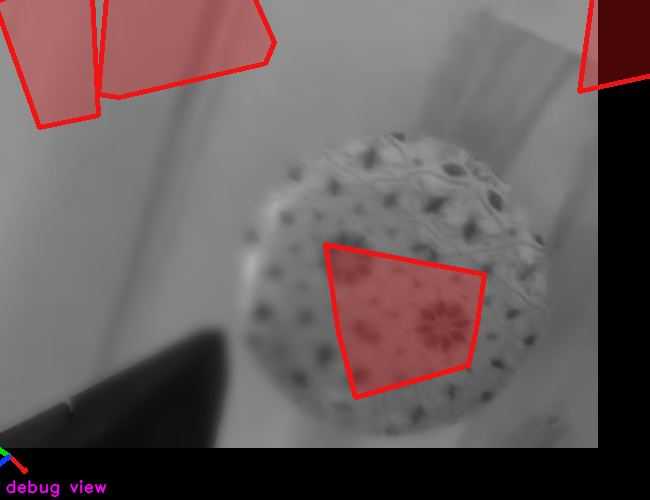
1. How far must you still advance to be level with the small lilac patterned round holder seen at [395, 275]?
around 0.006 metres
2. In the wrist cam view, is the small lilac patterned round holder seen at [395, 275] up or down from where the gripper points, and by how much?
up 0.013 metres
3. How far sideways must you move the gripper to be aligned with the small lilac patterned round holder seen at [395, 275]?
left 0.005 metres
